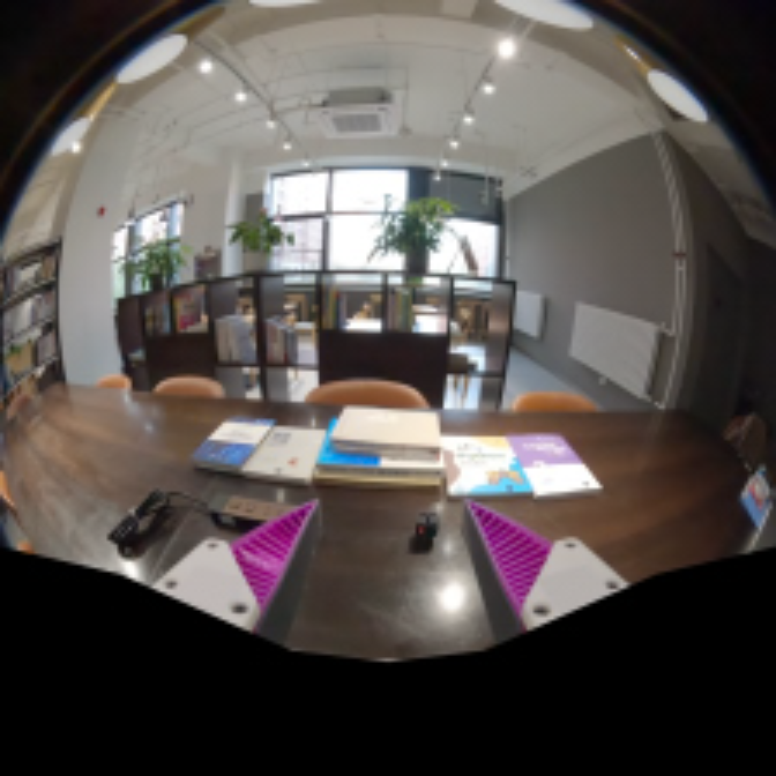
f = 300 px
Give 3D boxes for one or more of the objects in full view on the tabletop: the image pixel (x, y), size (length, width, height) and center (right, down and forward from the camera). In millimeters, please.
1. small black object: [427, 521], [29, 28, 51], [64, 246, 479] mm

